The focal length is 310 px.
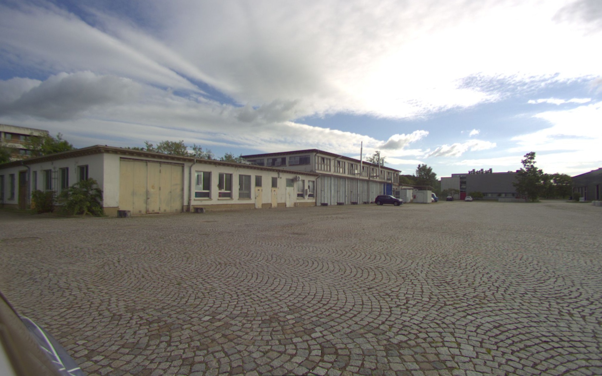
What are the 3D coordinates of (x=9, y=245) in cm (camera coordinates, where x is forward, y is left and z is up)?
(902, 827, -164)

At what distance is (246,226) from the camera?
1430 cm

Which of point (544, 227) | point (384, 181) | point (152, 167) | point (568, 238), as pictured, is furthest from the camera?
point (384, 181)

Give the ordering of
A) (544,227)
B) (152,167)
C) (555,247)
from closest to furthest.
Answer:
(555,247)
(544,227)
(152,167)

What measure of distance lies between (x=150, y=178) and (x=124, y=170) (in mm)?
1864

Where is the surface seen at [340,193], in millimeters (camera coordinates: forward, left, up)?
(48247, -6769, -1022)

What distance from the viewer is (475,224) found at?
1639 centimetres

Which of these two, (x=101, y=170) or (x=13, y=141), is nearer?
(x=101, y=170)

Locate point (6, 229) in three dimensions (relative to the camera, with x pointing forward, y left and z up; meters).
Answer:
(12.97, 12.03, -1.72)

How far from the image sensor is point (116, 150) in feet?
63.8

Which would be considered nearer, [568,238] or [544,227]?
[568,238]

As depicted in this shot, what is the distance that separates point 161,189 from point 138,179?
1.83m

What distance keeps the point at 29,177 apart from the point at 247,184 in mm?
17951

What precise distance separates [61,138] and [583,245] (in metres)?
74.4

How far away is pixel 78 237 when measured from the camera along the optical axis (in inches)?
415

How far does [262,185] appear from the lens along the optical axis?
3192 cm

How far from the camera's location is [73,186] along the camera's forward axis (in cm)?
2159

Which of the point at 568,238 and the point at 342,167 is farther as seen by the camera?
the point at 342,167

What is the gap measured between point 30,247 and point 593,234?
19.5 metres

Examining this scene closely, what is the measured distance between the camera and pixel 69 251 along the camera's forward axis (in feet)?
25.9

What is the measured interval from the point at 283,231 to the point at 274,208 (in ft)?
70.9

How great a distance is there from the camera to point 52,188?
23.4 metres

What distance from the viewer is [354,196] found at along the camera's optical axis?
53.0m
